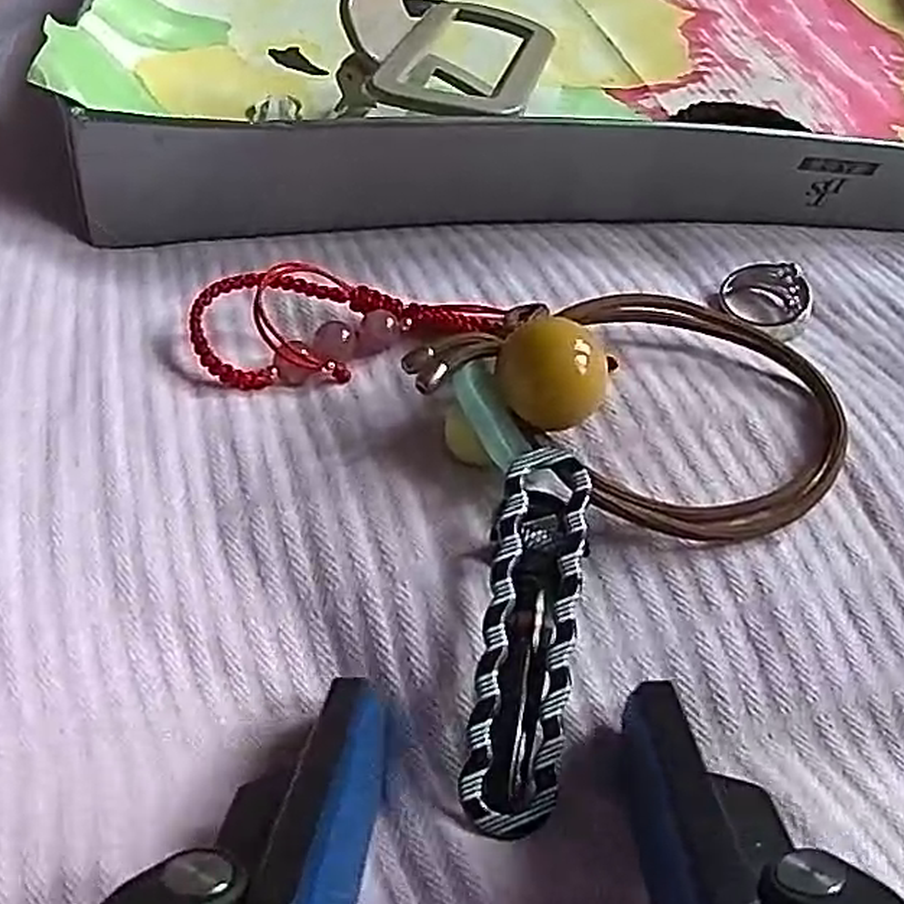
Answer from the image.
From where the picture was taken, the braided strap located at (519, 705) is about 110 millimeters away.
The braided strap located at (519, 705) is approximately 12 millimeters in width.
